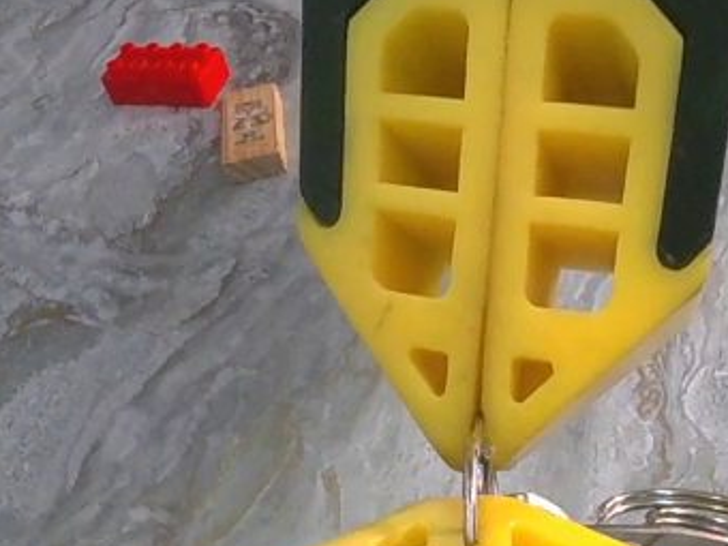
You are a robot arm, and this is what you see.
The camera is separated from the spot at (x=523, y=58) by 9.4 centimetres.
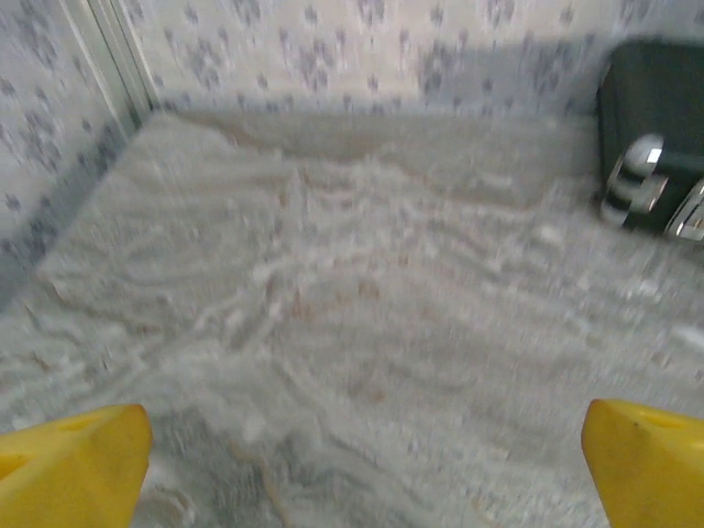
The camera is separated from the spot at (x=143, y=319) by 27.1 centimetres.
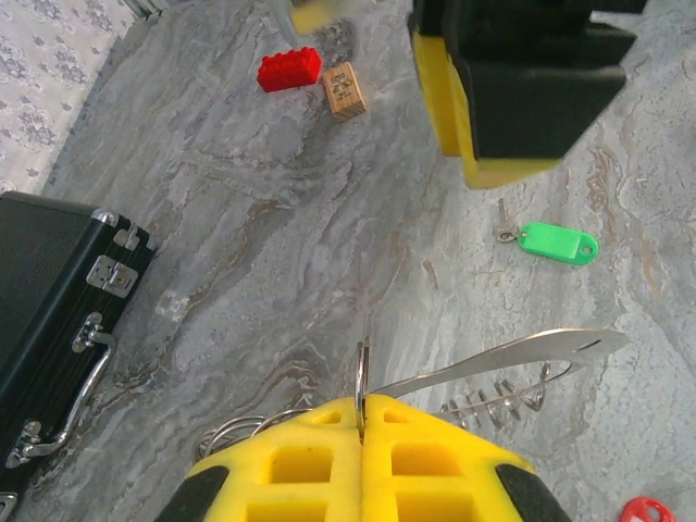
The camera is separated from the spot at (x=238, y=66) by 51.1 centimetres.
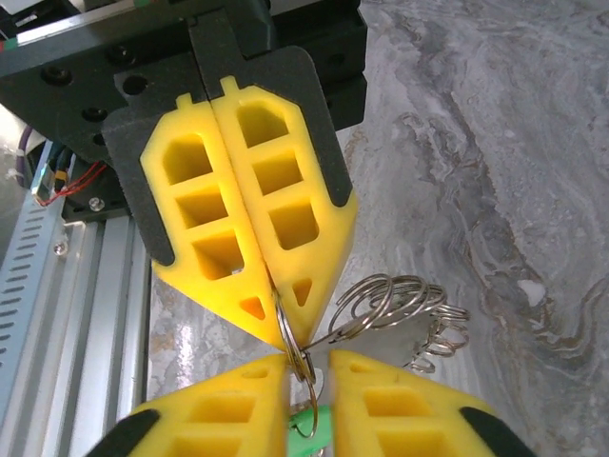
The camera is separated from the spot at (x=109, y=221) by 35.3 centimetres.
